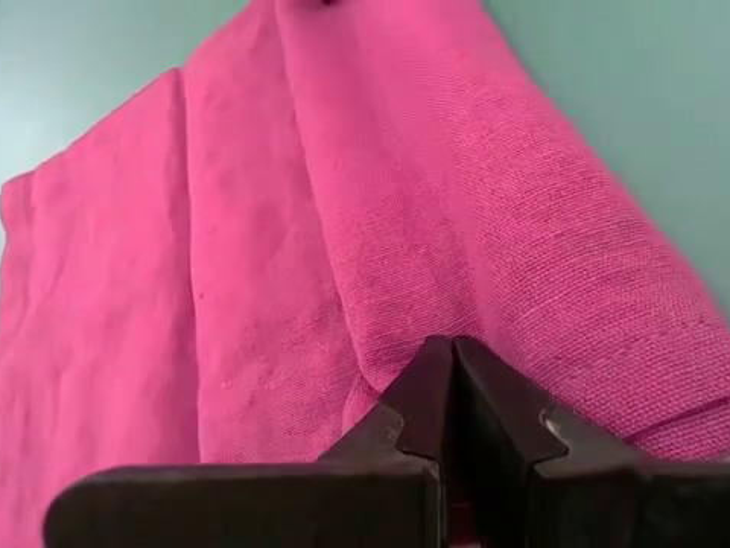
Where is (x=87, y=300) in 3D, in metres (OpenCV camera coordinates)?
(-0.106, 0.010, 0.198)

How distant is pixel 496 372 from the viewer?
0.085 meters

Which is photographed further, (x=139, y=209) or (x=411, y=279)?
(x=139, y=209)

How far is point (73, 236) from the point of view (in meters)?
0.217

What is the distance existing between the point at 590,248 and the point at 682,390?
3.1 cm

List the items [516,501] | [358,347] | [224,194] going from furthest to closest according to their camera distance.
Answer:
[224,194] > [358,347] > [516,501]

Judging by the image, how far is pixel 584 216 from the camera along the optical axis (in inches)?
3.81

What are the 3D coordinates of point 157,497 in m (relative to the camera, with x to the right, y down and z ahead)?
(-0.015, 0.016, 0.037)

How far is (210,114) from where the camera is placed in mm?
190

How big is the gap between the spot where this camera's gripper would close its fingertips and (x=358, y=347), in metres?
0.024

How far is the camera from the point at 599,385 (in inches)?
3.39

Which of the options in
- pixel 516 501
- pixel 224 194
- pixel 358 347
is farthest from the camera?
pixel 224 194

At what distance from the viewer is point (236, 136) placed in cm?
17.9

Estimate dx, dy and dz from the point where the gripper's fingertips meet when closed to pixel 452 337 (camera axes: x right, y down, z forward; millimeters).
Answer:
(0, -6, 3)

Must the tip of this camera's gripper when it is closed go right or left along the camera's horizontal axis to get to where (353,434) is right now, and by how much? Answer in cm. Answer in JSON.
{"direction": "left", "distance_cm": 2.1}

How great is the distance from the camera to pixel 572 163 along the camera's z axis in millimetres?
102

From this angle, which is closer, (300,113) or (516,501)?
(516,501)

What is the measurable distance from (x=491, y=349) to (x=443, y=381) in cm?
2.6

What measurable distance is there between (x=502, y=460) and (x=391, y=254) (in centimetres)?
6.4

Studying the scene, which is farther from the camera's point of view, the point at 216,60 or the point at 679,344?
the point at 216,60

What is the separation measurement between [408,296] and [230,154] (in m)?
0.095

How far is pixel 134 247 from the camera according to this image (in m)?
0.195

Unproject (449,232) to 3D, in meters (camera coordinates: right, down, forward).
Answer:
(0.021, -0.010, 0.118)

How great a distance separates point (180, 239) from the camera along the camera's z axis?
18.2cm

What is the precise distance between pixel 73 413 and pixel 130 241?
0.065 meters

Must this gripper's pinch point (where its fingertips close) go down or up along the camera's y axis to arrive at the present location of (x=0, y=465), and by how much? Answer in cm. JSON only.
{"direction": "down", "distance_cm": 5.2}
